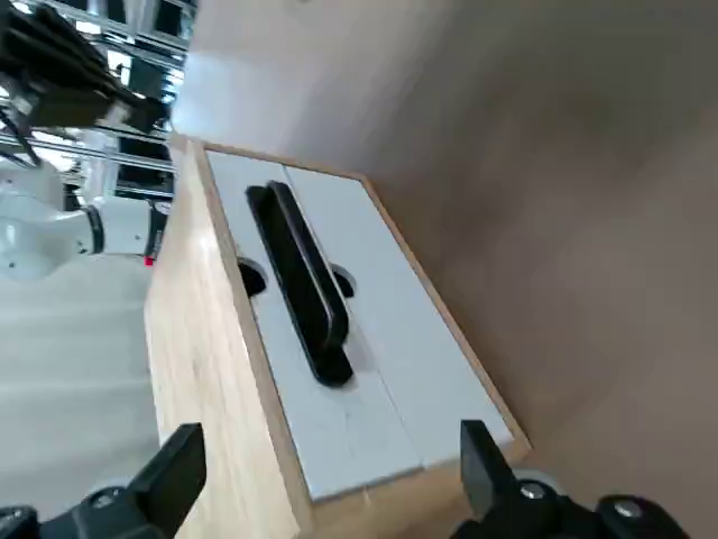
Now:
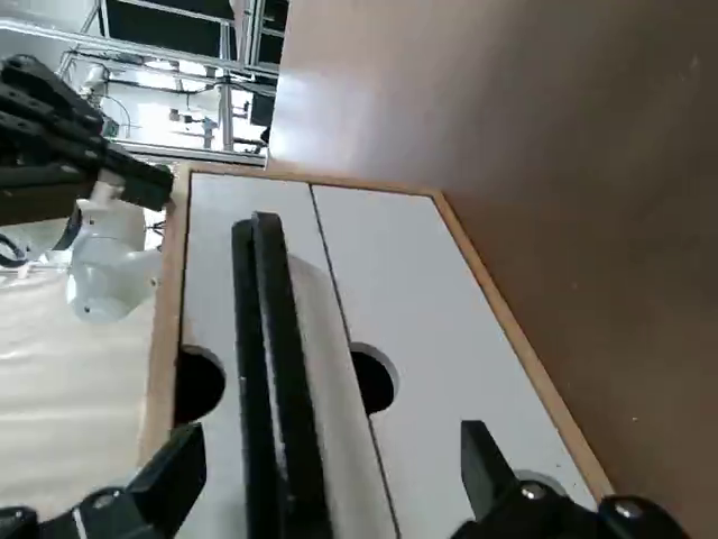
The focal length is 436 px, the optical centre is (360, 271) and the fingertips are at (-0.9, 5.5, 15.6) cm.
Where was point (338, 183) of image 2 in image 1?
[301, 166]
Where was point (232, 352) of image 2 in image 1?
[267, 262]
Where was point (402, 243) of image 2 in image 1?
[346, 208]
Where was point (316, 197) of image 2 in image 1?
[290, 174]
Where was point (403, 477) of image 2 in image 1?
[371, 330]
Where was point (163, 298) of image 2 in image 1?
[218, 229]
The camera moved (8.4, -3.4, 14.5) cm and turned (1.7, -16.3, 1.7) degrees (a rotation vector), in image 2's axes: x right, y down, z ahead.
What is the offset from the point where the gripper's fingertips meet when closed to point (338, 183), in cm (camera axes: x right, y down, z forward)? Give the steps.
Match in image 1: (301, 166)
Lens distortion: small
With the camera's turn undone = (301, 166) rotated by (-1.7, 16.3, -1.7) degrees = (423, 179)
Parallax in x = 423 − 338 = 85 px
Pixels from centre = 423 − 360 = 63 px
Depth = (focal length × move right − pixels from centre × move ahead) ÷ parallax = (436 × 8.4 − 63 × 14.5) ÷ 85 = (3662.4 − 913.5) ÷ 85 = 2748.9 ÷ 85 = 32.3 cm
Right of the camera = (x − centre x) × depth ÷ focal length = (338 − 360) × 32.3 ÷ 436 = -1.6 cm
Down from the camera = (y − centre y) × depth ÷ focal length = (183 − 271) × 32.3 ÷ 436 = -6.5 cm
Offset = (right, down, depth) − fingertips = (-1.6, -6.5, 32.3) − (-0.9, 5.5, 15.6) = (-0.7, -12.0, 16.7) cm
If I closed now, would that point be between the fingertips? no
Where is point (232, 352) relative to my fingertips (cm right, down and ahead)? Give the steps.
Match in image 1: (267, 262)
Lens distortion: small
With the camera's turn undone = (267, 262) rotated by (-1.7, 16.3, -1.7) degrees = (392, 276)
Parallax in x = 392 − 232 = 160 px
Pixels from centre = 392 − 360 = 32 px
Depth = (focal length × move right − pixels from centre × move ahead) ÷ parallax = (436 × 8.4 − 32 × 14.5) ÷ 160 = (3662.4 − 464) ÷ 160 = 3198.4 ÷ 160 = 20.0 cm
Right of the camera = (x − centre x) × depth ÷ focal length = (232 − 360) × 20.0 ÷ 436 = -5.9 cm
Down from the camera = (y − centre y) × depth ÷ focal length = (352 − 271) × 20.0 ÷ 436 = 3.7 cm
Offset = (right, down, depth) − fingertips = (-5.9, 3.7, 20.0) − (-0.9, 5.5, 15.6) = (-5.0, -1.8, 4.4) cm
If I closed now, would that point be between the fingertips? no
